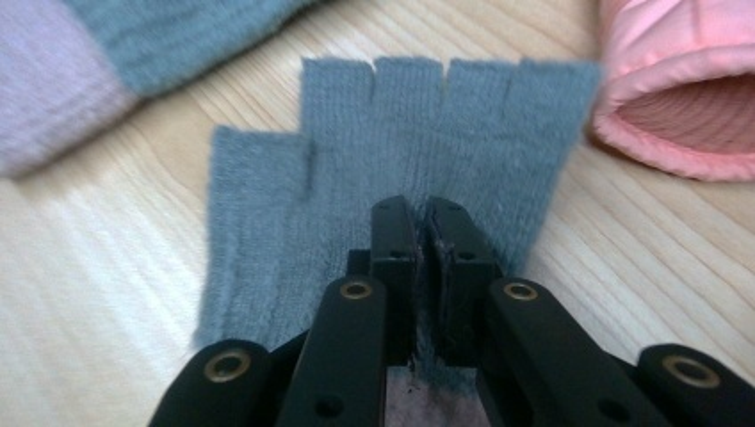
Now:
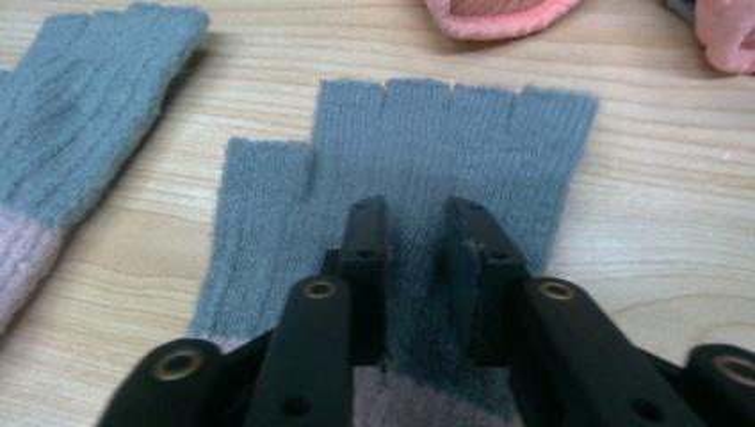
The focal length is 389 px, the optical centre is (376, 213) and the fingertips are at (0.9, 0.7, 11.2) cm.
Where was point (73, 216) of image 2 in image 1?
[151, 91]
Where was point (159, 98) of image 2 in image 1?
[282, 18]
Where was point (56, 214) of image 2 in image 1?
[136, 81]
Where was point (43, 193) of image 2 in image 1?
[137, 55]
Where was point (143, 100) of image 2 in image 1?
[267, 12]
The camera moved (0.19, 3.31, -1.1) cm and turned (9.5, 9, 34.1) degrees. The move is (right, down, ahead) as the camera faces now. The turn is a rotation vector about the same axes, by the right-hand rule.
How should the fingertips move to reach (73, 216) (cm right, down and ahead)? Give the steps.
In image 1: (151, 91)
Lens distortion: small
Without the rotation = (151, 91) rotated by (-9.5, -9, -34.1) degrees = (51, 325)
Shift in y = 325 - 216 = 109 px
Pixels from centre = 325 - 213 = 112 px
Depth = (focal length * move down - pixels from centre * move ahead) / shift = (389 * 3.31 - 112 * (-1.1)) / 109 = (1287.59 - (-123.2)) / 109 = 1410.79 / 109 = 12.9 cm
Right of the camera: about -10.2 cm
Down from the camera: about 0.1 cm
From the fingertips = (right, down, depth) - fingertips = (-10.2, 0.1, 12.9) - (0.9, 0.7, 11.2) = (-11.1, -0.6, 1.7) cm
Would closing now pinch that exact spot? no
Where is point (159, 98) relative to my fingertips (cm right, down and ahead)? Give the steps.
In image 1: (282, 18)
Lens distortion: small
Without the rotation = (282, 18) rotated by (-9.5, -9, -34.1) degrees = (146, 182)
Shift in y = 182 - 98 = 84 px
Pixels from centre = 182 - 213 = -31 px
Depth = (focal length * move down - pixels from centre * move ahead) / shift = (389 * 3.31 - (-31) * (-1.1)) / 84 = (1287.59 - 34.1) / 84 = 1253.49 / 84 = 14.9 cm
Right of the camera = (x - centre x) * depth / focal length = (159 - 376) * 14.9 / 389 = -8.3 cm
Down from the camera = (y - centre y) * depth / focal length = (98 - 213) * 14.9 / 389 = -4.4 cm
From the fingertips = (right, down, depth) - fingertips = (-8.3, -4.4, 14.9) - (0.9, 0.7, 11.2) = (-9.2, -5.1, 3.7) cm
Would closing now pinch that exact spot? no
